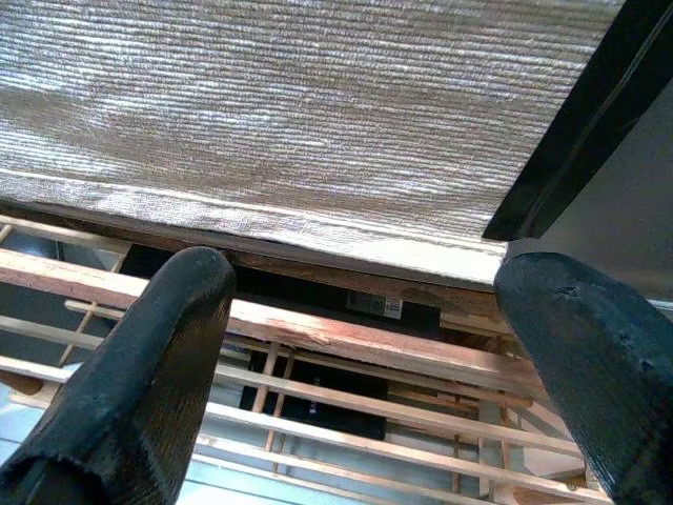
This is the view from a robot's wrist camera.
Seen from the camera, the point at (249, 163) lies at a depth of 11.4 centimetres.
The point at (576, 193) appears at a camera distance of 10.1 centimetres.
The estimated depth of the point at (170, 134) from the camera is 11.0 centimetres.
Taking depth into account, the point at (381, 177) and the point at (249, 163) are 3.5 centimetres apart.
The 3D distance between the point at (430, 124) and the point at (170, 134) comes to 6.6 centimetres.
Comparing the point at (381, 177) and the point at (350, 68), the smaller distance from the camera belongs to the point at (350, 68).
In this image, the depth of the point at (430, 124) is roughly 9.2 centimetres.
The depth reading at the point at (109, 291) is 15.5 centimetres.
